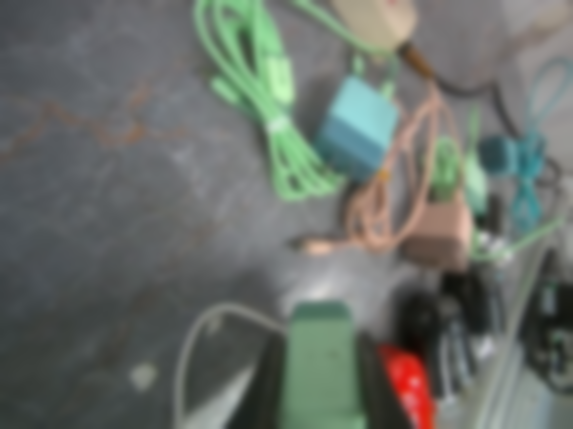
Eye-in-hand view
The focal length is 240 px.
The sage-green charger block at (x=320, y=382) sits 2.9 in from the camera.
